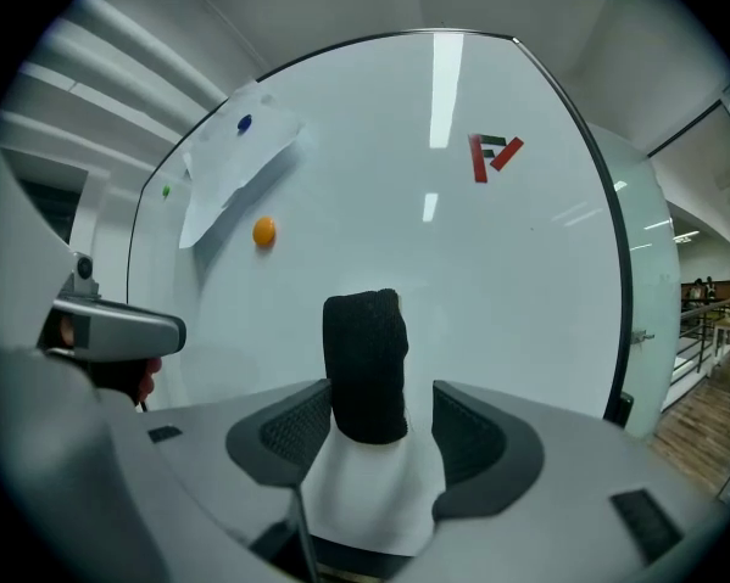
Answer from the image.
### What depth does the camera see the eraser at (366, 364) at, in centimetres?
About 11.2 cm.

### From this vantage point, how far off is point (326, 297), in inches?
About 6.2 in.

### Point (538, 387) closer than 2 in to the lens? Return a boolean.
False

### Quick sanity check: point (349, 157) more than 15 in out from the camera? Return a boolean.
False

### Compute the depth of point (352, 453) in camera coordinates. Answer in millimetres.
About 149 mm.

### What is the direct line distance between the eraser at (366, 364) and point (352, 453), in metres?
About 0.122 m.

